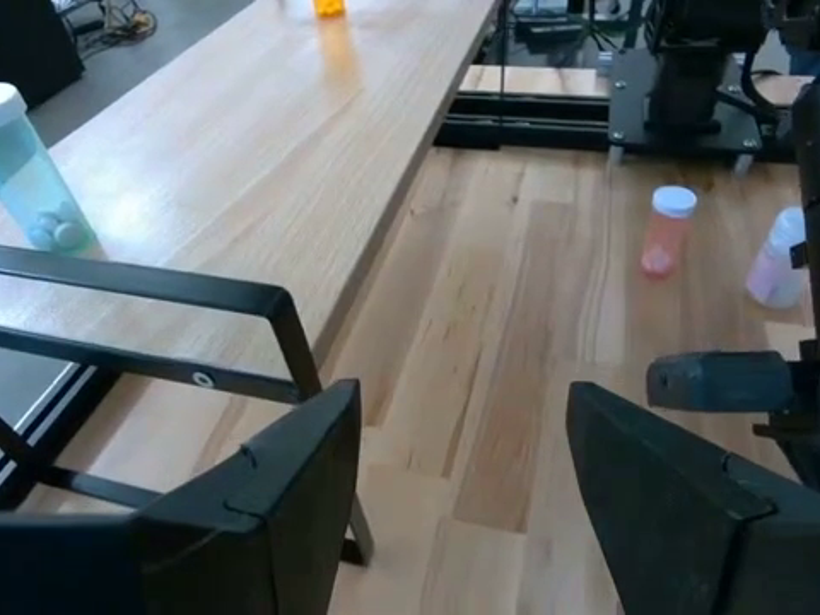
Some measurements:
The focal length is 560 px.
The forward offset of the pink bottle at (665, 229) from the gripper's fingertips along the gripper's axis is 26.8 cm.
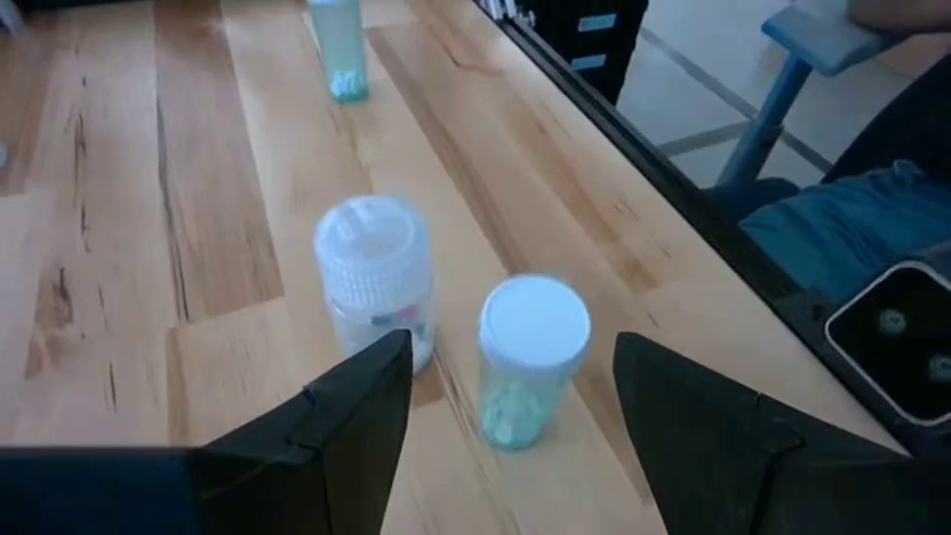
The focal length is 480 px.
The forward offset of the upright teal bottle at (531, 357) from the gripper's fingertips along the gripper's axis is 0.5 cm.
